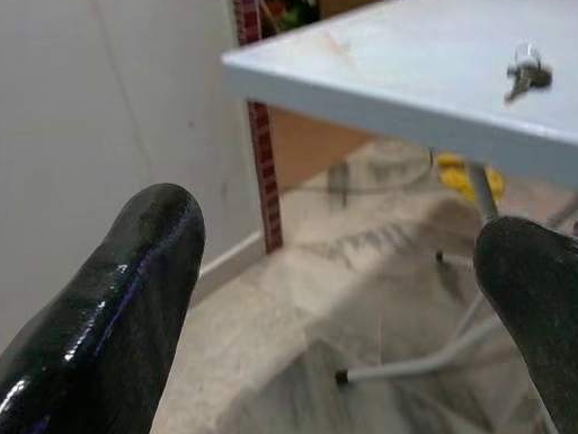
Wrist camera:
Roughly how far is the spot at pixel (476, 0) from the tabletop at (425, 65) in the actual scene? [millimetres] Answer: Somewhere around 435 millimetres.
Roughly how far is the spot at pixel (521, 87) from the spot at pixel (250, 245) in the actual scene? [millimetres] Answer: Somewhere around 1005 millimetres.
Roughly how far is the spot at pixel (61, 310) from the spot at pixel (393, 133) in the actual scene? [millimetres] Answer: Somewhere around 429 millimetres.
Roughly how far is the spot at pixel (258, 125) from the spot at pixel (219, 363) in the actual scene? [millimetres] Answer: Somewhere around 600 millimetres.
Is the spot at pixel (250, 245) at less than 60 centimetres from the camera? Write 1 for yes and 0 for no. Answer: 0
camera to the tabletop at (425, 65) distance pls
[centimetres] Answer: Somewhere near 51.9 centimetres.
